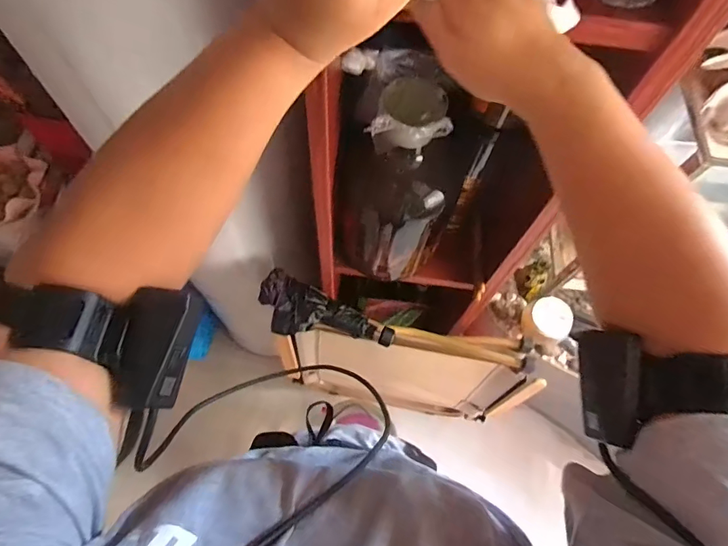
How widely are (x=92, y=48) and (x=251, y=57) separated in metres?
0.335

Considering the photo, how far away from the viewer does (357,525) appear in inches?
10.38

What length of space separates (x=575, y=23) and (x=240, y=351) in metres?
1.395

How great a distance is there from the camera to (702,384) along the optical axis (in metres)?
0.249

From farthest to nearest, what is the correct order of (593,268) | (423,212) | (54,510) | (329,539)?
(423,212)
(593,268)
(329,539)
(54,510)

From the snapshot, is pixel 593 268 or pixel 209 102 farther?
pixel 593 268

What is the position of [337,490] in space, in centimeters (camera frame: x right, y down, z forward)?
(-1.8, 14.6, 29.2)

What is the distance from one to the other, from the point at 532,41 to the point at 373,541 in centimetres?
31.0

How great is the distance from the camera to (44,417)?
0.687ft

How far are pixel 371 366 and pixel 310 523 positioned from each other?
917 millimetres

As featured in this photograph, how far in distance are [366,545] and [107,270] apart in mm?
217

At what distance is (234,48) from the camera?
0.776 feet

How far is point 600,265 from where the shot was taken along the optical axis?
0.282 m

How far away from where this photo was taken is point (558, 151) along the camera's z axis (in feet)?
0.915

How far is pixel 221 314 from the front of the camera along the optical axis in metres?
1.445

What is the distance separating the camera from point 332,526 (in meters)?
0.263

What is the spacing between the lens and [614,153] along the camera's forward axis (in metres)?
0.263

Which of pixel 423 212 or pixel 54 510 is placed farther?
pixel 423 212

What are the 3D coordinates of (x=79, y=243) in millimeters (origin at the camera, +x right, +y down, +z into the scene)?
(-160, -17, 244)

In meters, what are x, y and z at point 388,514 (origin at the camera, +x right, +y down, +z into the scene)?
(0.015, 0.149, 0.268)

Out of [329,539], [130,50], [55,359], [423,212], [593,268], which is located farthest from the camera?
[423,212]

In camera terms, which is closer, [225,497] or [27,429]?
[27,429]

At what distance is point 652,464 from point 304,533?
0.201 meters
